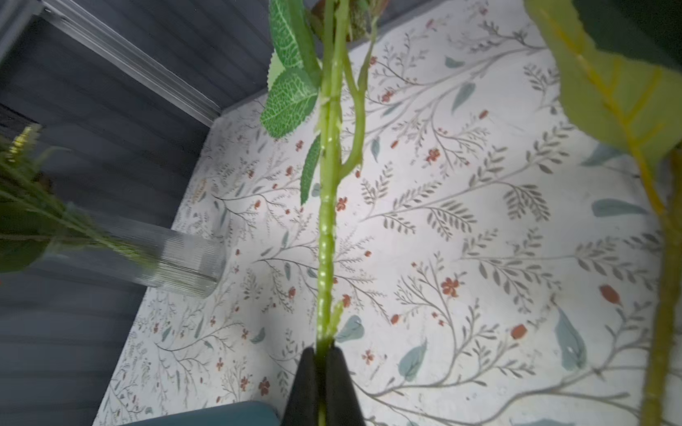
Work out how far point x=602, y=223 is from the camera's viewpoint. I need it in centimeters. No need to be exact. 18 cm
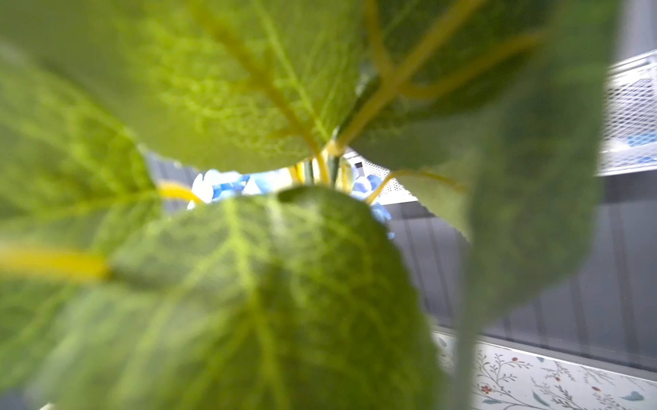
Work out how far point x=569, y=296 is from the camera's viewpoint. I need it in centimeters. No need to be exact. 43 cm
